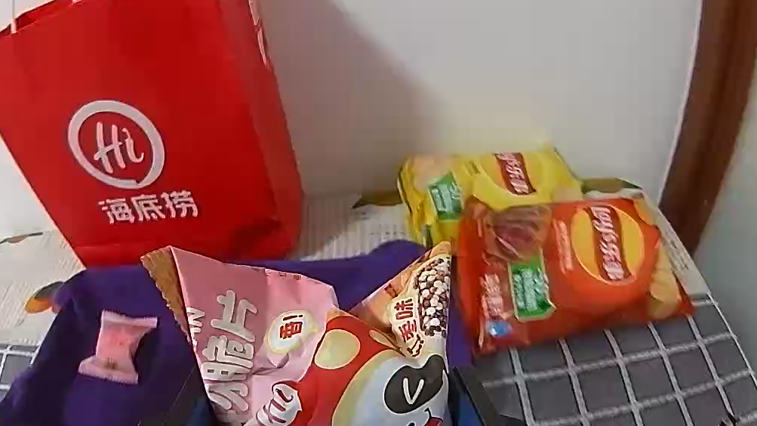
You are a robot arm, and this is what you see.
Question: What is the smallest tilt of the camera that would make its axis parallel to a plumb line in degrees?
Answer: 51

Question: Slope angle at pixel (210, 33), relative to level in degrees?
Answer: 89

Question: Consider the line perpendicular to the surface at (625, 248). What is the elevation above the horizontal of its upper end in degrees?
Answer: 58

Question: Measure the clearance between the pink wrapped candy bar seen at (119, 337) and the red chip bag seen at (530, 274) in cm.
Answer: 25.5

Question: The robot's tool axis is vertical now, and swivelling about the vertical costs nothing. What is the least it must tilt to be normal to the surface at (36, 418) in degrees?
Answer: 58

